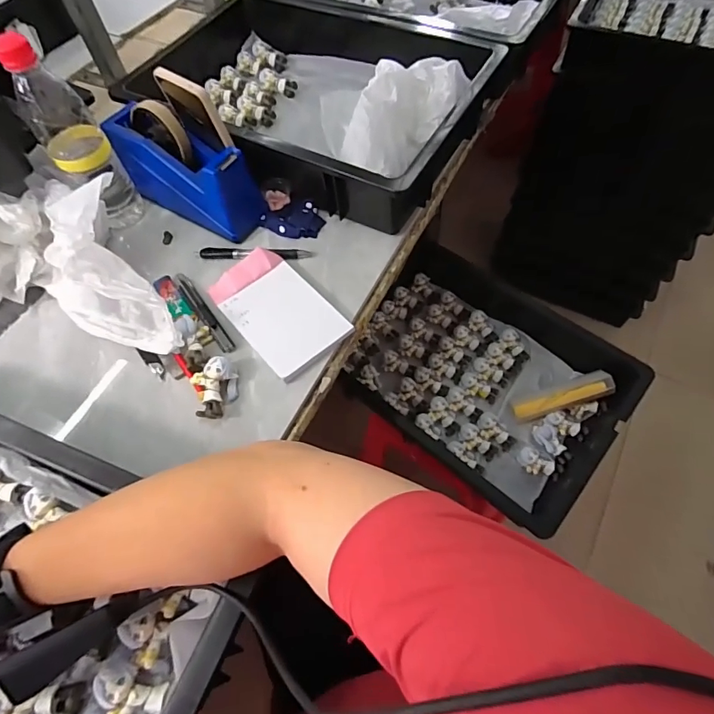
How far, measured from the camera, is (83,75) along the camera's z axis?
78.2 cm

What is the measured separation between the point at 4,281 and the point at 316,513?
499 mm

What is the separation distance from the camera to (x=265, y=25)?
0.706m

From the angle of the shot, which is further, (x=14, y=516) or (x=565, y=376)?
(x=565, y=376)

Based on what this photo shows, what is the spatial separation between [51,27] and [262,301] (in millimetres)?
722

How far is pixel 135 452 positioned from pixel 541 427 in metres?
0.541

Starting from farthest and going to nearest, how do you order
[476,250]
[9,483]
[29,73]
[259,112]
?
1. [476,250]
2. [259,112]
3. [29,73]
4. [9,483]

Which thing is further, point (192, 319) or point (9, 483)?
point (192, 319)

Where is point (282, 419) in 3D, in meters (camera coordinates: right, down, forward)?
(-0.074, 0.062, 0.443)

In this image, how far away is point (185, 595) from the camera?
336 millimetres

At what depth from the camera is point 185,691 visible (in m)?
0.266

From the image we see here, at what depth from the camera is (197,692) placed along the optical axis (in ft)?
0.873

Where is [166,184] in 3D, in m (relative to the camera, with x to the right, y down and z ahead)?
(-0.232, -0.210, 0.547)

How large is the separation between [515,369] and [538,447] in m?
0.131

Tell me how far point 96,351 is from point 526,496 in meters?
0.573

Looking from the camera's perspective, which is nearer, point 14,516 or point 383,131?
point 14,516

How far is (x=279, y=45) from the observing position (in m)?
0.728

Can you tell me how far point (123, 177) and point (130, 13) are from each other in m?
0.515

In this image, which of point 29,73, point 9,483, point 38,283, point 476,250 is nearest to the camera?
point 9,483

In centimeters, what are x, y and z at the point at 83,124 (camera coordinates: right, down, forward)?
(-30.1, -25.6, 49.3)

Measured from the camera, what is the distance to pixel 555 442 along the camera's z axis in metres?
0.649

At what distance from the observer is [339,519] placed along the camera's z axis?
24.1 cm

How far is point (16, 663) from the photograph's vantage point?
0.894 ft
